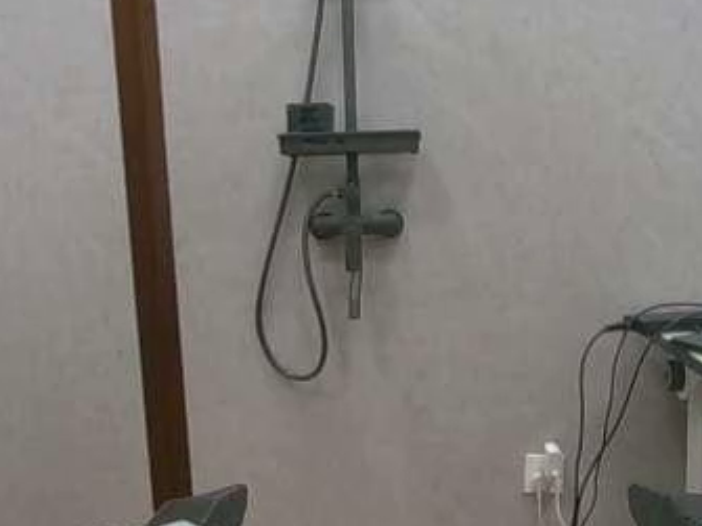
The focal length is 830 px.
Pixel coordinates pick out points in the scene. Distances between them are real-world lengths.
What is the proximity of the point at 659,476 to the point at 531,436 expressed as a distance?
0.285 meters

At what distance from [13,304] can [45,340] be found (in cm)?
10.1

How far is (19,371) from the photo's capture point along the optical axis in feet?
5.970

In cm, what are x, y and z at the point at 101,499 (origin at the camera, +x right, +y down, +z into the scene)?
(-55.0, 52.5, 182.8)

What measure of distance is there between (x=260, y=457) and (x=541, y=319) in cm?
67.3

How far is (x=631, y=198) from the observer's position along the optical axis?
1670mm

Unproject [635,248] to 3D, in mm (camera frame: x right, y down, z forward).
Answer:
(589, -30, 1677)

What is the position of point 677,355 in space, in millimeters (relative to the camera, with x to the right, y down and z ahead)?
(535, 151, 1314)

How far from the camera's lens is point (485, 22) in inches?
65.69

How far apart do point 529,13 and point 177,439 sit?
1121mm

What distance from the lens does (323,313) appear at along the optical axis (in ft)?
5.731

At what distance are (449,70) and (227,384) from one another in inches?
31.69

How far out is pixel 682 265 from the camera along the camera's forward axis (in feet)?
5.485

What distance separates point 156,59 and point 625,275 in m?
1.094

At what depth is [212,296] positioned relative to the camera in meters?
1.766

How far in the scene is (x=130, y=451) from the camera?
1808 mm

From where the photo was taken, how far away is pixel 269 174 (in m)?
1.733

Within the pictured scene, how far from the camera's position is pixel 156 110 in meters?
0.967
